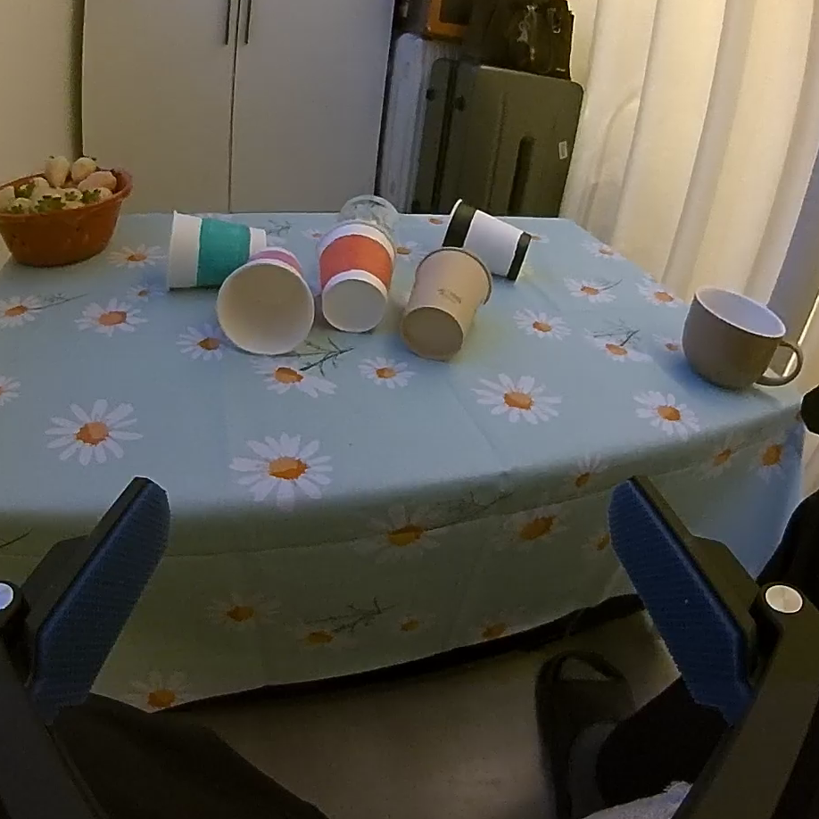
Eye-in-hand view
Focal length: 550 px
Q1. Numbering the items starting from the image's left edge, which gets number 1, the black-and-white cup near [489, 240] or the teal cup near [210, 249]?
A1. the teal cup

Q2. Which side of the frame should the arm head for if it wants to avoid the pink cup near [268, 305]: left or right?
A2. right

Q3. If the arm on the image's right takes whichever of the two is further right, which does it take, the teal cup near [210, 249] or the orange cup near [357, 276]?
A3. the orange cup

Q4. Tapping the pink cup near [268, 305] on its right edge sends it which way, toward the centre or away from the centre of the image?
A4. away from the centre

